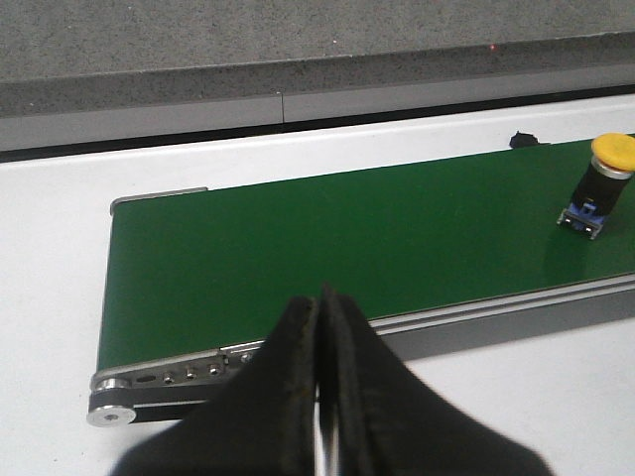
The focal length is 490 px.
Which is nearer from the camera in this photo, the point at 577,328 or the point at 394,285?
the point at 394,285

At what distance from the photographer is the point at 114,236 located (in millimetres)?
378

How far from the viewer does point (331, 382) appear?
9.9 cm

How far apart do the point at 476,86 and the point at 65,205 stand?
0.476 meters

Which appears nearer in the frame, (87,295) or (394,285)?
(394,285)

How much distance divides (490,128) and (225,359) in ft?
1.407

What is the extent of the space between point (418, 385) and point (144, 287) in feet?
1.000

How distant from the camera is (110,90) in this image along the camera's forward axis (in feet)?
1.631

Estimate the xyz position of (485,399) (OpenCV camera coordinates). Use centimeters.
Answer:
(12.2, 13.4, 35.9)

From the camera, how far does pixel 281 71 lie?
51.6 centimetres

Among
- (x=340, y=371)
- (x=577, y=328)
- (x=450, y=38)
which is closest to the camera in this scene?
(x=340, y=371)

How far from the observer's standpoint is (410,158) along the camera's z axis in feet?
1.800

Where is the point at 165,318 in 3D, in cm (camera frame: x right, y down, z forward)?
(-10.3, 6.9, 32.8)

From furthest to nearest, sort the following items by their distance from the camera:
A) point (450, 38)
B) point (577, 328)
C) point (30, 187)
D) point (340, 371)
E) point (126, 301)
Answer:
point (450, 38) > point (30, 187) > point (577, 328) > point (126, 301) > point (340, 371)

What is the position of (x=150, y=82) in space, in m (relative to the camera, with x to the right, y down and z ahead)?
(-0.171, -0.136, 0.498)

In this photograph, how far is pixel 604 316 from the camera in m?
0.407

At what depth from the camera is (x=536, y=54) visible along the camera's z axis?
560 mm

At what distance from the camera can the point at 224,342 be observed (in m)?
0.316

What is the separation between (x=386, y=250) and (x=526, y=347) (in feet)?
0.452

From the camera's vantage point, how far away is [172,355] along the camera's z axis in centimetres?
30.9

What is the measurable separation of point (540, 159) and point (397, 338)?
208mm

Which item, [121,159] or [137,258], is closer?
[137,258]

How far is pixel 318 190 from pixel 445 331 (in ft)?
0.513
